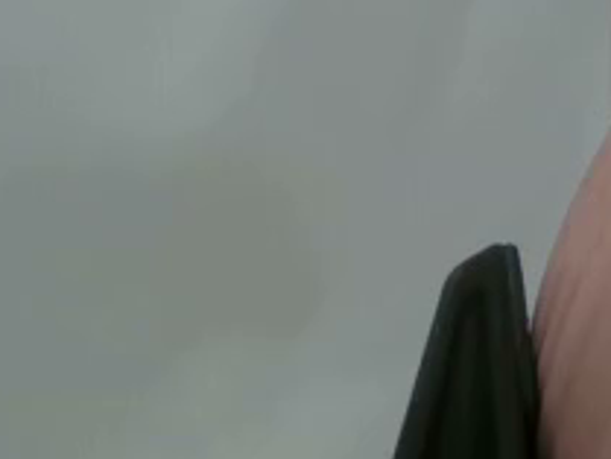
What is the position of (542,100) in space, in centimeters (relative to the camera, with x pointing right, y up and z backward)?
(6.6, 3.6, -26.5)

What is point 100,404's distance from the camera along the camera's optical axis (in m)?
0.222

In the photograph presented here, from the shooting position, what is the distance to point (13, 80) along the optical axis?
0.171m

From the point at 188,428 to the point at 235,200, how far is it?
2.56 inches

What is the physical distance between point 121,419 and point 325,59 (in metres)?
0.094

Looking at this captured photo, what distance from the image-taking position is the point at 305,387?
26.6 cm

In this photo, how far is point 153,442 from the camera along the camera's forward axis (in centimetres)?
23.9

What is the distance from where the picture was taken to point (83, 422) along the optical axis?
0.723 feet

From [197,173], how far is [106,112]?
1.03 inches

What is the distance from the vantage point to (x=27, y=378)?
8.07 inches

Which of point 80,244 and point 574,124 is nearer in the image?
point 80,244

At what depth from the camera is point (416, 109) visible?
0.235 meters

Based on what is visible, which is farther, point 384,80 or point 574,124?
point 574,124

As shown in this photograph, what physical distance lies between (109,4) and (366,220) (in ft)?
0.303

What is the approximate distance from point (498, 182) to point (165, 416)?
112mm

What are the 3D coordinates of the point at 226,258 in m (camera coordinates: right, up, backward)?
(-0.017, -0.007, -0.222)

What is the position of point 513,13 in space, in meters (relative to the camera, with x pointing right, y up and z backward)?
(0.051, 0.053, -0.238)

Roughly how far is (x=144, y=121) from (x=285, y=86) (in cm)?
3.2

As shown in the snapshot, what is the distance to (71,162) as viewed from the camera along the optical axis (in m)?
0.186

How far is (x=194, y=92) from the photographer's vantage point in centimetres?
19.4
